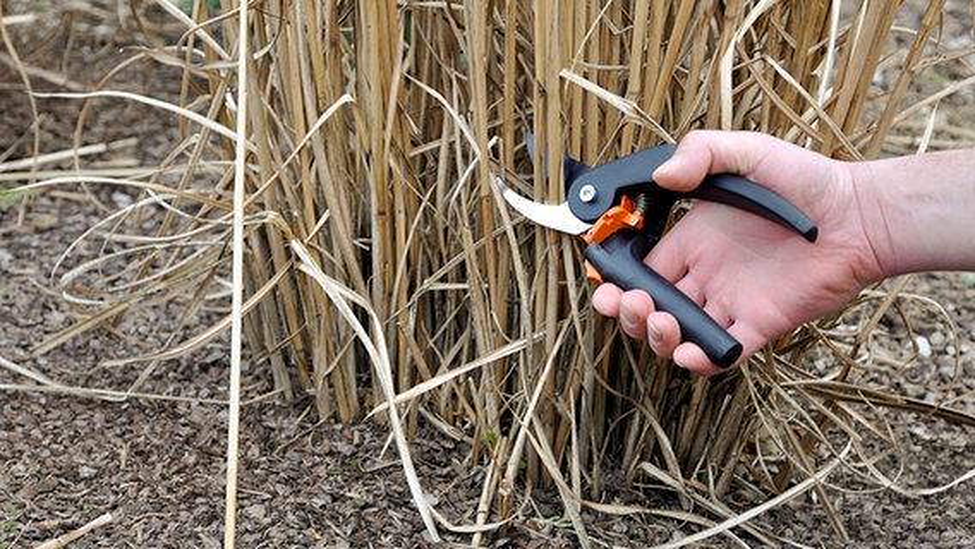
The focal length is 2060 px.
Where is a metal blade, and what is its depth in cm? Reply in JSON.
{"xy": [545, 211], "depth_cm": 125.4}
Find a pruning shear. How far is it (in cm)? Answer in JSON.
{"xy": [641, 222], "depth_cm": 123.2}
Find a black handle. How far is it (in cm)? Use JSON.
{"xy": [663, 199], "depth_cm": 123.5}
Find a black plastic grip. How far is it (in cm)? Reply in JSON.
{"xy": [663, 294], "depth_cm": 121.0}
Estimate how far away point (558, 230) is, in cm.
126.7
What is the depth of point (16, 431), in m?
1.431
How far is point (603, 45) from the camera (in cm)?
125.2
